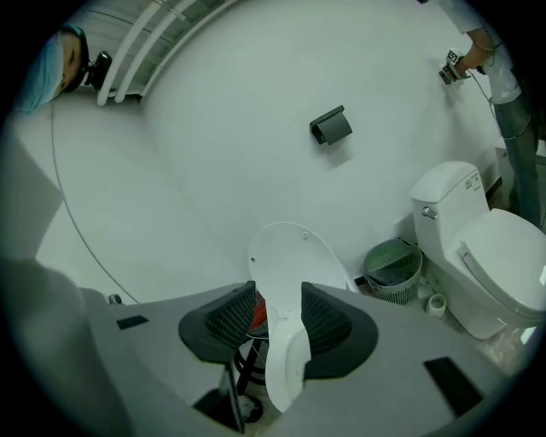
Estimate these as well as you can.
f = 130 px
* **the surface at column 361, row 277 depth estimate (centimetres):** 79.2
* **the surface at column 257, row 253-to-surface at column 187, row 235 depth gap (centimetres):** 32.0
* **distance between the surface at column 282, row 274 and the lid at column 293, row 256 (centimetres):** 10.1
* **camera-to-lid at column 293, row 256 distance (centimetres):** 48.8
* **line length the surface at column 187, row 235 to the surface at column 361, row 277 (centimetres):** 132.2
